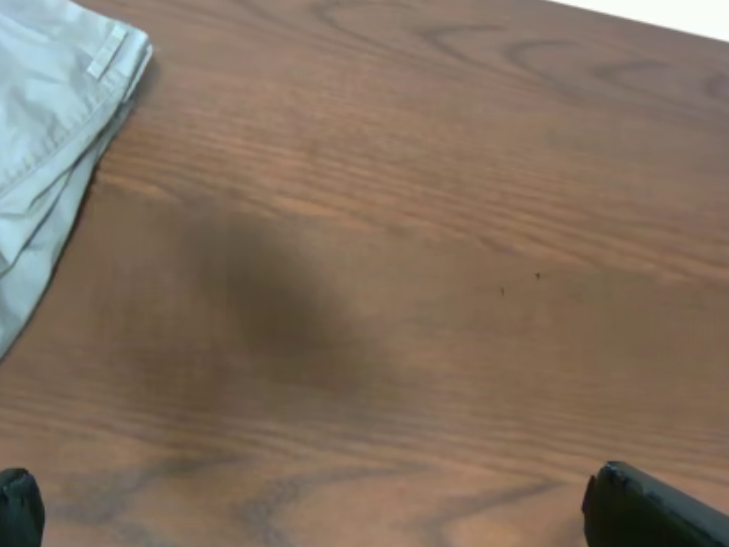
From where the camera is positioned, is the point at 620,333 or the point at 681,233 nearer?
the point at 620,333

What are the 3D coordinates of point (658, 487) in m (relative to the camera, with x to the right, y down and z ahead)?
(0.041, 0.030, 0.084)

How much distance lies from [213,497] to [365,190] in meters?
0.262

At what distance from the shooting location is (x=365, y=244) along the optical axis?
45.4 cm

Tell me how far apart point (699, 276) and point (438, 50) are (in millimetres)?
316

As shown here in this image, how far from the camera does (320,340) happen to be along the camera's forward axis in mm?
405

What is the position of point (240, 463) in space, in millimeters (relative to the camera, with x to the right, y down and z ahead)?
(-78, 118, 352)

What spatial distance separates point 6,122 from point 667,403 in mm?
510

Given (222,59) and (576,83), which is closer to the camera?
(222,59)

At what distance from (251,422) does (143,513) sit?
82 millimetres

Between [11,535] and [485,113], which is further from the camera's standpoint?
[485,113]

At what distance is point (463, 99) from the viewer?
1.834ft

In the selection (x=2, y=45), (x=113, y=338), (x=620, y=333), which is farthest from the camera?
(x=620, y=333)

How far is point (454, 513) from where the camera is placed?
37.5 cm

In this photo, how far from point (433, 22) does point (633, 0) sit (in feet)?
0.784

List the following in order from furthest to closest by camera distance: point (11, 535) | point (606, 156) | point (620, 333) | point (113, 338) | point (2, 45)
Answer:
point (606, 156) → point (620, 333) → point (2, 45) → point (113, 338) → point (11, 535)

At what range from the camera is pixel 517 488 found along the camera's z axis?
39.4 cm

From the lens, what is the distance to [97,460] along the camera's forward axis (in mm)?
329

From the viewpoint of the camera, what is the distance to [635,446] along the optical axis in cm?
43.5

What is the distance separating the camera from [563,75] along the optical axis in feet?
2.009

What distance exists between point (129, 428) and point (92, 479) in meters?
0.036

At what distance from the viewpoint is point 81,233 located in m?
0.393

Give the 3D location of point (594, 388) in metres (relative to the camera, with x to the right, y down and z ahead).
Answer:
(0.171, 0.087, 0.449)
